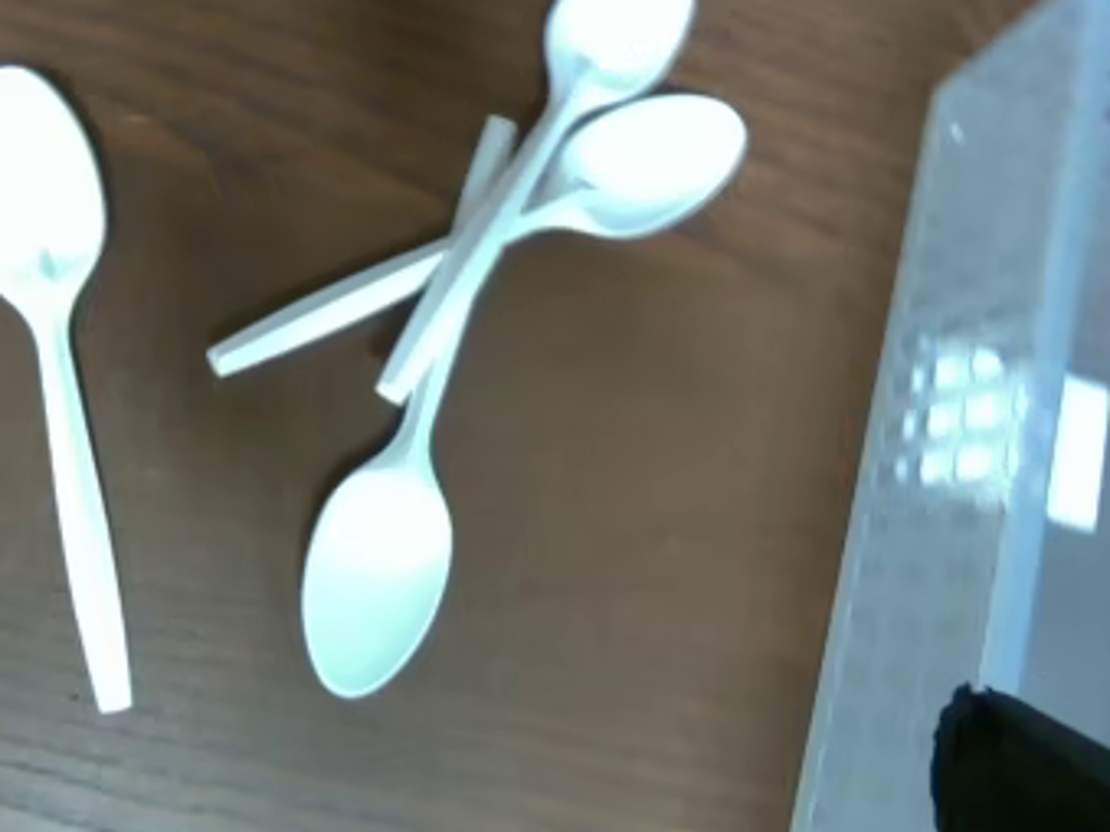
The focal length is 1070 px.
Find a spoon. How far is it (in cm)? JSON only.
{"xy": [27, 185], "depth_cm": 27.8}
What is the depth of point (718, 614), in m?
0.30
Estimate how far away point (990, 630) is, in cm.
23.0
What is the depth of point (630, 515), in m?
0.30
